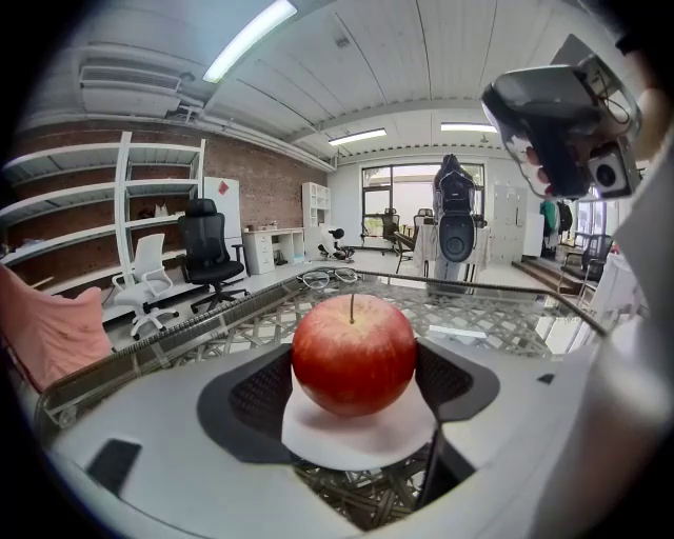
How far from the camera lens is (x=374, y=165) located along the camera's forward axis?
3793 mm

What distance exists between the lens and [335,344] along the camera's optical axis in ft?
0.32

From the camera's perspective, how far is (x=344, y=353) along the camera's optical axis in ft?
0.31

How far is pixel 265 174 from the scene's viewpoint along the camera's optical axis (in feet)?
8.21

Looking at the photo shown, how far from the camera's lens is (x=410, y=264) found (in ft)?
8.88

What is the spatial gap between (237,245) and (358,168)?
382.0 cm

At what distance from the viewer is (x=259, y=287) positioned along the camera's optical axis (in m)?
1.73

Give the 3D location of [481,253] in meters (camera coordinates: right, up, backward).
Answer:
(1.337, 0.135, -1.308)

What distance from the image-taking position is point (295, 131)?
2.38 meters

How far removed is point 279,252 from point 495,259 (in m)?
4.75

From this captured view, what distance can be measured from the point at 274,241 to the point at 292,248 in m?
0.37

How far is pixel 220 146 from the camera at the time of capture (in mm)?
1645

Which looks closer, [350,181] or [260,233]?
[260,233]

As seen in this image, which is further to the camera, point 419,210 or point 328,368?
point 419,210

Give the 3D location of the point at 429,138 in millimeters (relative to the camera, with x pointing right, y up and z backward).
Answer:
(1702, 2702, -2570)

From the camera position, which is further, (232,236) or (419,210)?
(419,210)

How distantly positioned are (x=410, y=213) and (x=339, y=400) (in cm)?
432.8

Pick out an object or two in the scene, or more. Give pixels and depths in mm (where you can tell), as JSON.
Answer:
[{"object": "plate", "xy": [358, 445]}, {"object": "apple", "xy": [353, 356], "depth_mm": 95}]
